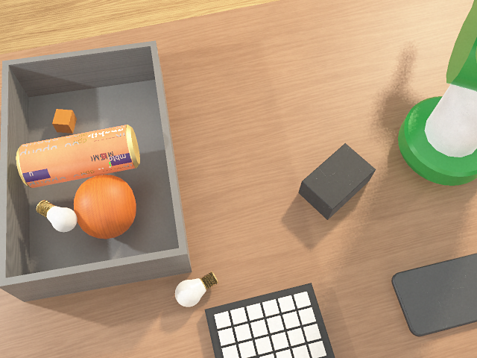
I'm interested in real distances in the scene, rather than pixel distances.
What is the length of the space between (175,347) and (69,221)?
0.614ft

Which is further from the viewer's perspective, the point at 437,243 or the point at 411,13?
the point at 411,13

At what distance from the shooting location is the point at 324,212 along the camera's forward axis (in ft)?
2.08

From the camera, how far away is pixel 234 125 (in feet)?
2.30

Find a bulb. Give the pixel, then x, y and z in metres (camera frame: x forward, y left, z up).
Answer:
[57,215], at (0.558, 0.202, -0.041)

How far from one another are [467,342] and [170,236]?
37.3 centimetres

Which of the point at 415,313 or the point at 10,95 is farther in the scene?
the point at 10,95

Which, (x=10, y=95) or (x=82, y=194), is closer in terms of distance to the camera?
(x=82, y=194)

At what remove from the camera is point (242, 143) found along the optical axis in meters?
0.69

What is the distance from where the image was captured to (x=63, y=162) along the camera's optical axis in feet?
1.88

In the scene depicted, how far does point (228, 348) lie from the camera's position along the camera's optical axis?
21.85 inches

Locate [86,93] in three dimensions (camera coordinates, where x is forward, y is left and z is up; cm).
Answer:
(71.6, 21.7, 12.2)

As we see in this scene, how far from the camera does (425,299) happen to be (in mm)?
591

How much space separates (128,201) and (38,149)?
119mm

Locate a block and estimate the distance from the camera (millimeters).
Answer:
(64, 121), 670 millimeters

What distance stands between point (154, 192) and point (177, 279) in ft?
0.39

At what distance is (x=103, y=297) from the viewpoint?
594 millimetres

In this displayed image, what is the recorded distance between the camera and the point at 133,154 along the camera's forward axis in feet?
1.91

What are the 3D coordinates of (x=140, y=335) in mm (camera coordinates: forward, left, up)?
(576, 113, -180)
